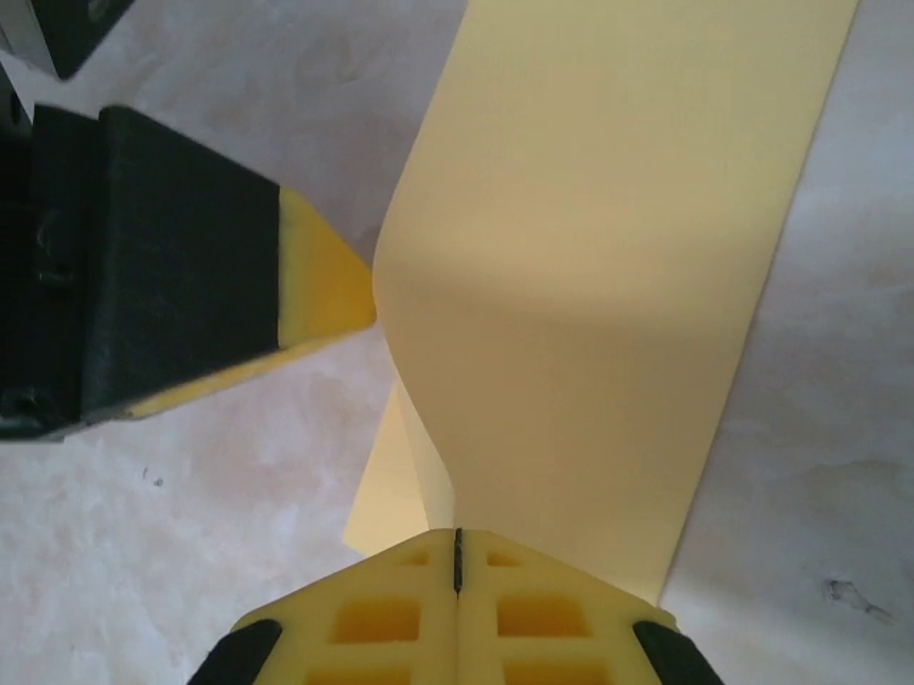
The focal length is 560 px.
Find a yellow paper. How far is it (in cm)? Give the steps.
Position in the image: (589, 210)
Edge pixels: (400, 184), (756, 301)
Span in pixels = √((756 − 400)² + (301 − 184)²) = 375 px
True span ≈ 11.8 cm
Distance = focal length × true span / span in pixels = 560 × 11.8 / 375 = 17.6 cm
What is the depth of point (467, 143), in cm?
18.6
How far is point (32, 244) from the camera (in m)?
0.10
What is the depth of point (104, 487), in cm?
24.1
